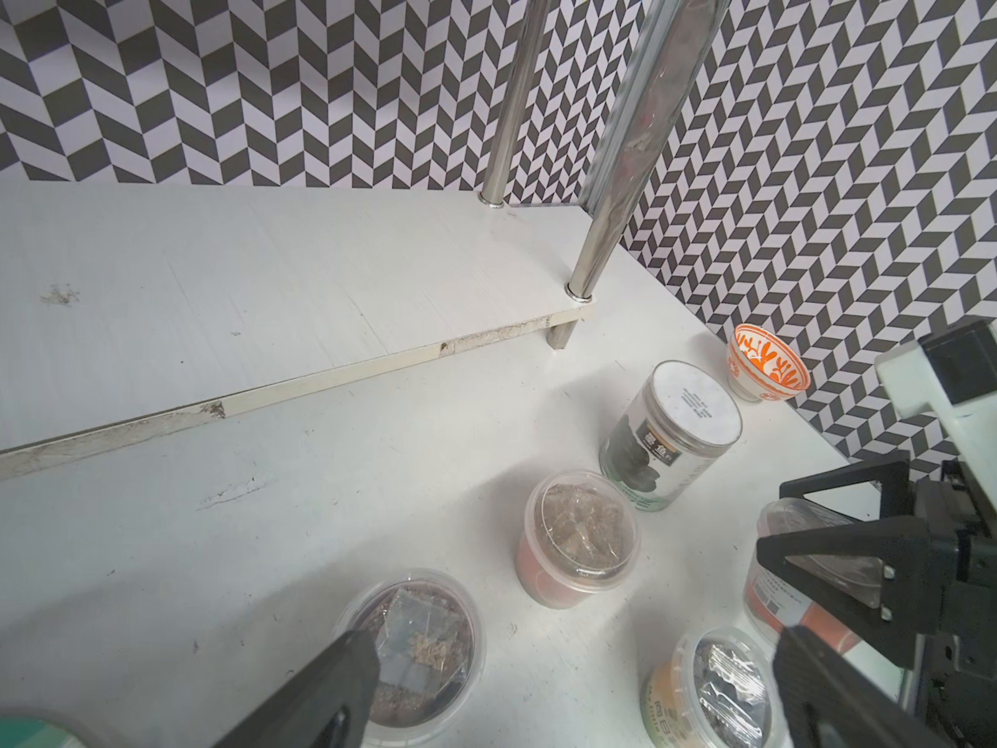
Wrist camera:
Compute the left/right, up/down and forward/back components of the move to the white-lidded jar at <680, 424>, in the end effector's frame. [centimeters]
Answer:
right: 9.2 cm, down: 6.8 cm, forward: 20.9 cm
